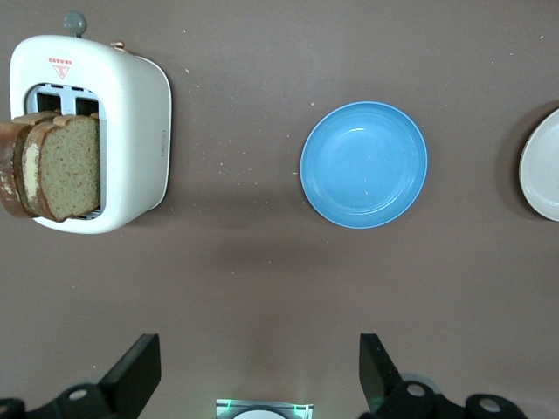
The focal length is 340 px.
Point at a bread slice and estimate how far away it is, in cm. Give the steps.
Pixel: (61, 152)
Edge pixels: (60, 116), (62, 221)
Apparent size = √((62 − 60)² + (221 − 116)²) = 105 px
Actual size ≈ 10.8 cm
Distance from the camera = focal length × actual size / apparent size = 340 × 10.8 / 105 = 35.0 cm
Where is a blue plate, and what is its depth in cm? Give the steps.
Pixel: (363, 159)
Edge pixels: (300, 165), (426, 165)
Apparent size = 426 − 300 = 126 px
Actual size ≈ 19.7 cm
Distance from the camera = focal length × actual size / apparent size = 340 × 19.7 / 126 = 53.2 cm
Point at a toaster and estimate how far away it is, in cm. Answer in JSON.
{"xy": [76, 76], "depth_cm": 35.9}
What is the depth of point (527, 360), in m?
0.653
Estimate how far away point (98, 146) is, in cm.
39.2
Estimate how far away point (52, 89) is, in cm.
36.7
